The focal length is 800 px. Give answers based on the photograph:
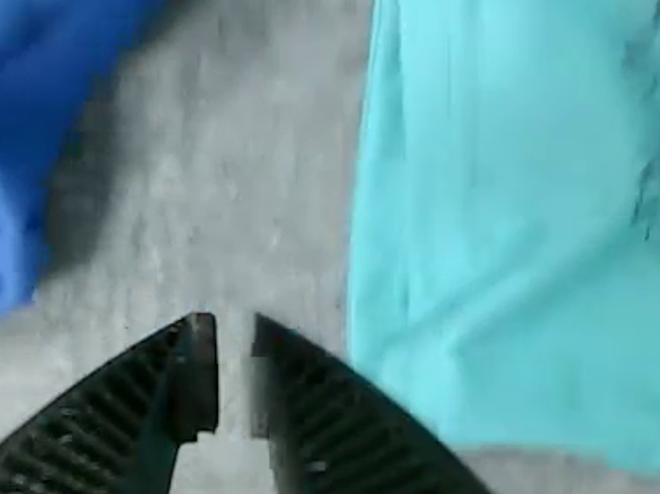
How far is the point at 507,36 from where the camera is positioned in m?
0.21

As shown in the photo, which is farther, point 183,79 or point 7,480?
point 183,79

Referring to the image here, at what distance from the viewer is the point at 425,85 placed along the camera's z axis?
0.22 metres

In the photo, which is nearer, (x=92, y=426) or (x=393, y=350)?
(x=92, y=426)

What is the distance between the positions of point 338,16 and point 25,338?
12.8 cm

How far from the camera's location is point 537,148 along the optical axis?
0.22m

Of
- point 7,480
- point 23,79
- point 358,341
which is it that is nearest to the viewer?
point 7,480

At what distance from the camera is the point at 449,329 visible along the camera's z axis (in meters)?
0.23

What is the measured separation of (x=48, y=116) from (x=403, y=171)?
0.10 m

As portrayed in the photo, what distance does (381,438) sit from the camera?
10.1cm

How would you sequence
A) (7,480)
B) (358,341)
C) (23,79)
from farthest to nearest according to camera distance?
(358,341)
(23,79)
(7,480)

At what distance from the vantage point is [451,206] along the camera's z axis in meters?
0.22

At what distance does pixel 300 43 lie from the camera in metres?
0.21

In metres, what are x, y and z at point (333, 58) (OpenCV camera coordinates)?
(0.001, -0.051, 0.216)

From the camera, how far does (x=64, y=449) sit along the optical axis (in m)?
0.10

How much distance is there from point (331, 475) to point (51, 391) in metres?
0.16

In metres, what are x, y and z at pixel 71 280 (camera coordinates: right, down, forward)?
(-0.074, 0.010, 0.226)

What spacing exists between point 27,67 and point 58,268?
0.07m

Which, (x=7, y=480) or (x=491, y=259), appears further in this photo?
(x=491, y=259)

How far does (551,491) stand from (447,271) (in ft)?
0.23

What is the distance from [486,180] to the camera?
0.22 meters

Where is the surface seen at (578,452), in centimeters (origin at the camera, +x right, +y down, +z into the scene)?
(6.9, 5.7, 23.6)
